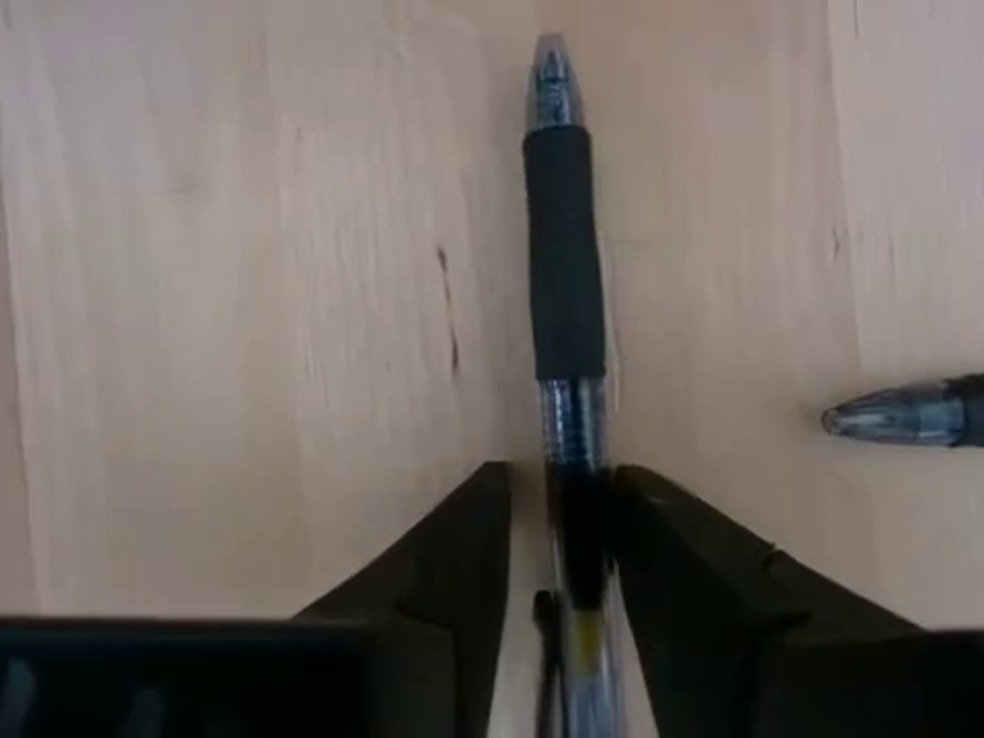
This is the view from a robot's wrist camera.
[INFO] fingertip line-up move for the dark grip sleeve seen at 562,267: 0.003 meters left, 0.039 meters up.
